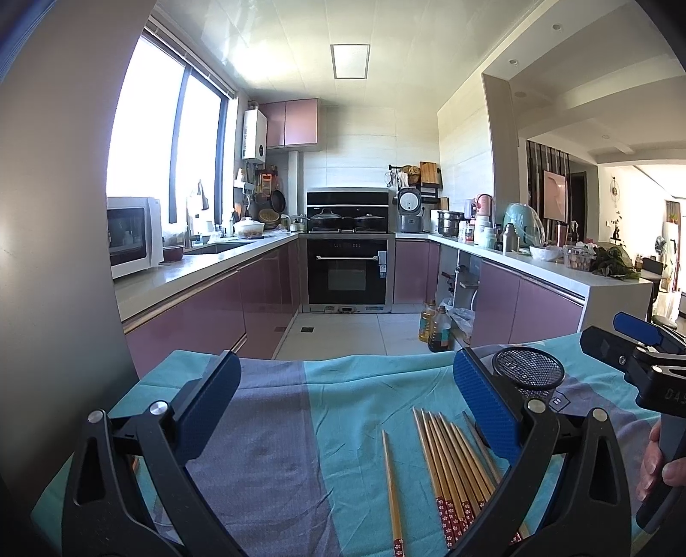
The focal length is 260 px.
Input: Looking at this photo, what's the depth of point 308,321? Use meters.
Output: 2.492
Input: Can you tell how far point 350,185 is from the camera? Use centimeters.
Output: 295.7
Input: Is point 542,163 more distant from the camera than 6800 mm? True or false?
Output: false
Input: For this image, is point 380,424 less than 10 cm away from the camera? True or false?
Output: false
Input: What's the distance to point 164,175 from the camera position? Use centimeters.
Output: 136.6
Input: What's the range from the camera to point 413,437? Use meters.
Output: 0.251
